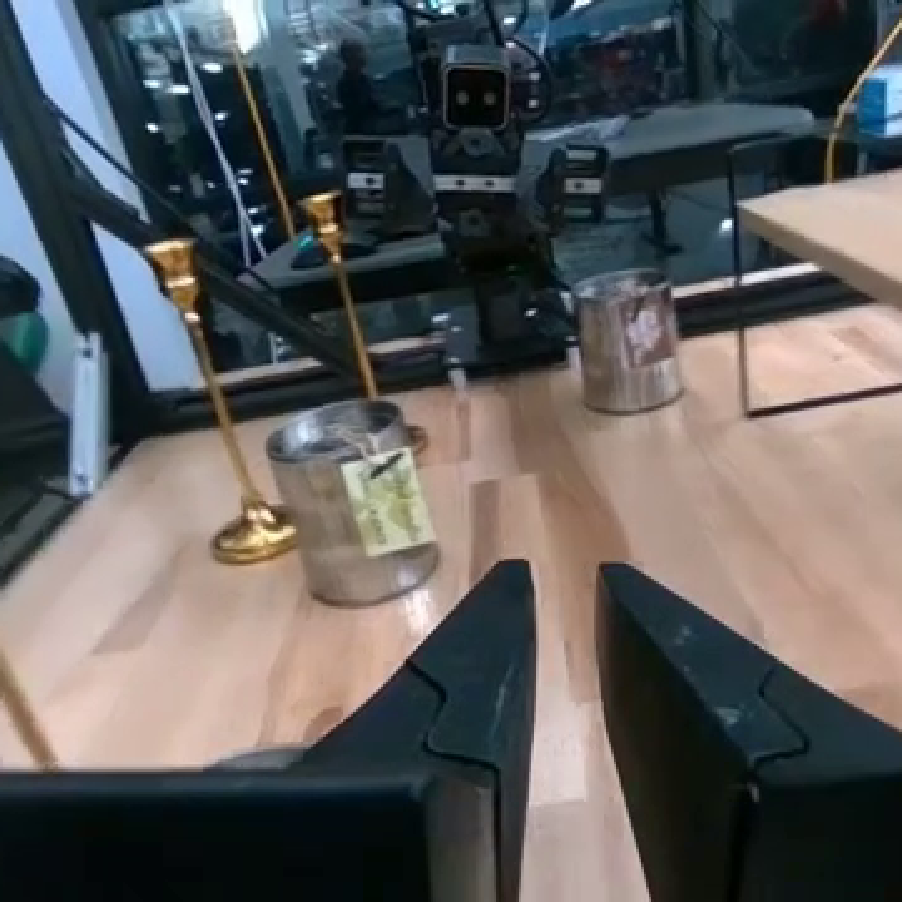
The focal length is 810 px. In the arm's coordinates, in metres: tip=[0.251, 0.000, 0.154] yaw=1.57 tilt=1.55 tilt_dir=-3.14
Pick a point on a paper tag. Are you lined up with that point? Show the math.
Paper tag: at (379, 477)
Spot straight below the gripper: below the picture
Error right in the picture ≈ -0.089 m
Error up in the picture ≈ 0.277 m
Picture right, in the arm's axes = (cos(yaw), sin(yaw)) = (cos(1.57), sin(1.57)) = (0.001, 1.000)
Picture up, in the arm's axes = (-sin(yaw), cos(yaw)) = (-1.000, 0.001)
Move = error right × picture right + error up × picture up = -0.089 × (0.001, 1.000) + 0.277 × (-1.000, 0.001) = (-0.277, -0.089) m
New position = tip + move = (0.251, 0.000) + (-0.277, -0.089) = (-0.026, -0.089) m
Distance to move = √((-0.277)² + (-0.089)²) = 0.291 m
Lined up (within 0.02 m)? 0.291 ≥ 0.02, so no
